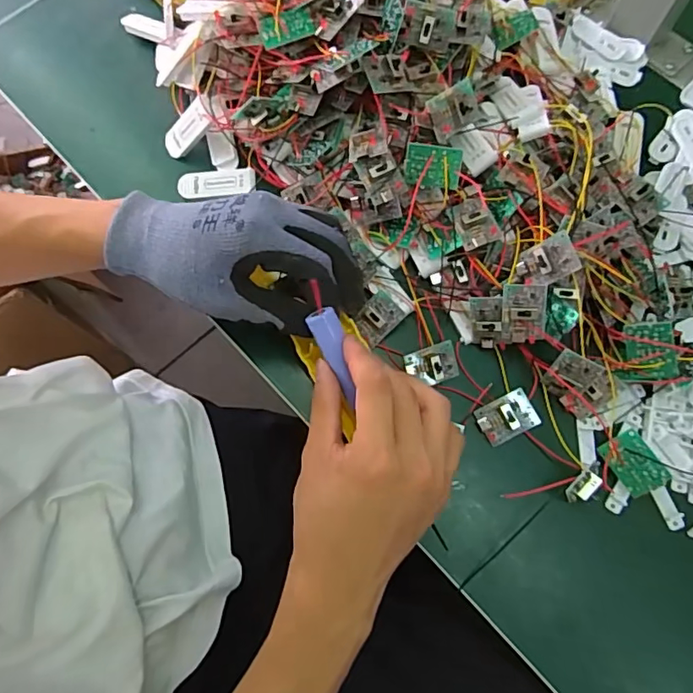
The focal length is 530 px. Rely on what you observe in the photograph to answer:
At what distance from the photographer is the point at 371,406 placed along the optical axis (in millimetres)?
275

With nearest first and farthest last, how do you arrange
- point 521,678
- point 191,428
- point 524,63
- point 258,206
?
1. point 258,206
2. point 521,678
3. point 524,63
4. point 191,428

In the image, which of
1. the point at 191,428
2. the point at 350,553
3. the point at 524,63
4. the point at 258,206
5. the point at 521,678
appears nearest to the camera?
the point at 350,553

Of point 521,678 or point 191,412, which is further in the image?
point 191,412

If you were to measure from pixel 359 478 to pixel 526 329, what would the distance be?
148 mm

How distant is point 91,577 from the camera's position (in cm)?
36.0

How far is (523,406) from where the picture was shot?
34.3 centimetres

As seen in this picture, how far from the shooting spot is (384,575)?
28.8cm

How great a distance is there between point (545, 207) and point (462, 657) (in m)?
0.304

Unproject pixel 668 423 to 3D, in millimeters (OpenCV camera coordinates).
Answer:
(203, 49, 334)

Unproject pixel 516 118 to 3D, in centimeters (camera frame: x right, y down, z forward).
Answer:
(11.7, -15.7, 36.6)

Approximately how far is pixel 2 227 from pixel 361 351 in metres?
0.241

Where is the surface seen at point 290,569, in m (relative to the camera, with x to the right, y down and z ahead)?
(-0.031, 0.122, 0.291)

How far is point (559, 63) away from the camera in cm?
40.3

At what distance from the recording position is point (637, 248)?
358 millimetres

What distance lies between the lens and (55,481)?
1.275 feet

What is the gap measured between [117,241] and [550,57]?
13.51 inches

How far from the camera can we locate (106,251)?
0.325 metres

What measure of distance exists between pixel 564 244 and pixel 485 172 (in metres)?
0.079

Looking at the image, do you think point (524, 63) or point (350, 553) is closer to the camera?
point (350, 553)

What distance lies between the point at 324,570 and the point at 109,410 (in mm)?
248

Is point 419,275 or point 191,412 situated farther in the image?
point 191,412

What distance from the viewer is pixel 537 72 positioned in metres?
0.401
